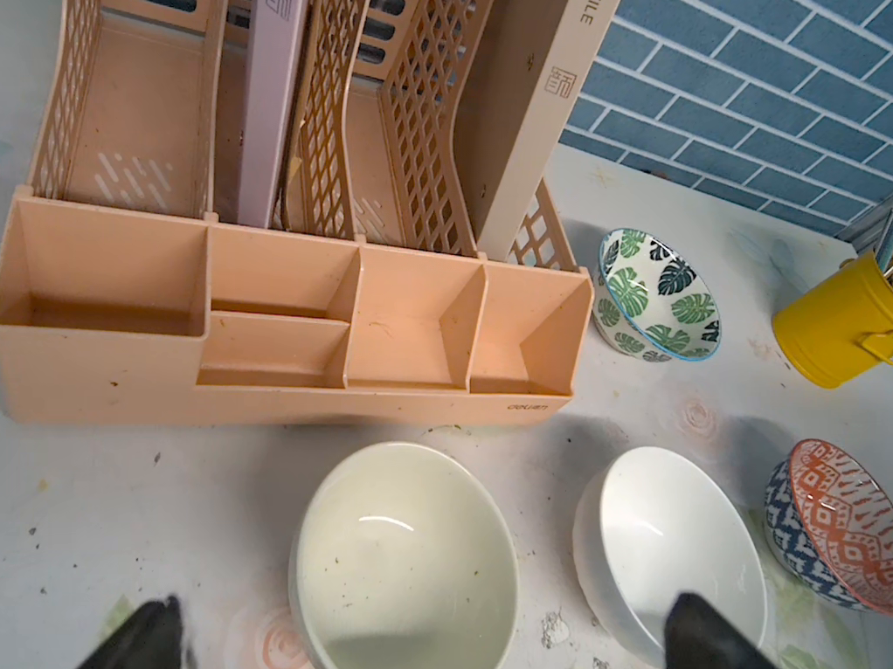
Given the gripper's current pointing direction, how far ahead of the fingertips is the cream bowl located at (404, 575) in millimeters? Tell me briefly.
Answer:
155mm ahead.
Which side would I find the cream bowl located at (404, 575) on relative to my fingers, left or right? Tell me briefly.
Answer:
My answer: left.
